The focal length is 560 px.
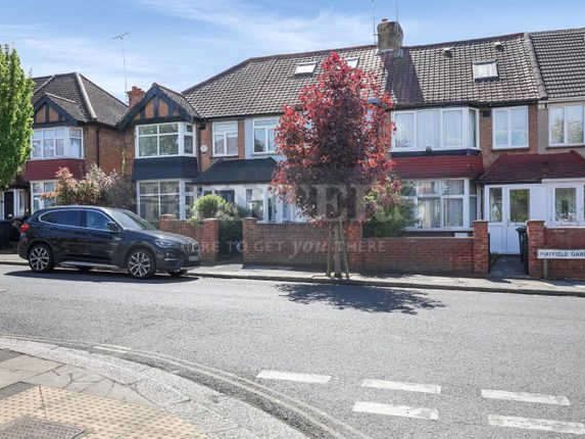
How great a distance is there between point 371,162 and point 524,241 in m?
5.46

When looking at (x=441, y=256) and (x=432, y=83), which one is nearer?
(x=441, y=256)

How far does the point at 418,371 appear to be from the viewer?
5950 mm

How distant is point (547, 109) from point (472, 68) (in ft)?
12.8

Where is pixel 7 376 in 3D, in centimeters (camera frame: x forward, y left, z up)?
(541, 278, -153)

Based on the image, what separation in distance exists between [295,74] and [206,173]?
250 inches

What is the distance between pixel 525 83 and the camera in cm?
2121

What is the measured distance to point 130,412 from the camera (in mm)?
4548

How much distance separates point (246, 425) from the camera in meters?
4.56

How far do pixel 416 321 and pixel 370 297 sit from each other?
247 centimetres

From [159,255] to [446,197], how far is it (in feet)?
38.9

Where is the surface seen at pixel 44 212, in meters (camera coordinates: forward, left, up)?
(14.55, 6.50, 0.17)

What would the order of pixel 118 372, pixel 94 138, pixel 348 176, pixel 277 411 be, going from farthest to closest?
pixel 94 138 → pixel 348 176 → pixel 118 372 → pixel 277 411

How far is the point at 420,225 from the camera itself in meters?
21.0

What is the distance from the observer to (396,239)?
613 inches

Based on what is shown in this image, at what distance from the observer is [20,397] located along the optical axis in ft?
15.7

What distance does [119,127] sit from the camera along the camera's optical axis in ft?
83.1

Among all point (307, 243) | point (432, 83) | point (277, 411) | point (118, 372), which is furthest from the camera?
point (432, 83)

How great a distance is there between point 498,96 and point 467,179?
3401 mm

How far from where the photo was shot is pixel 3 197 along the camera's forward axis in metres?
29.3

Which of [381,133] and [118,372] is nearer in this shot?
[118,372]

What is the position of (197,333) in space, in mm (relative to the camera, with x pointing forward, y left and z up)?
(7577, 1289, -1544)
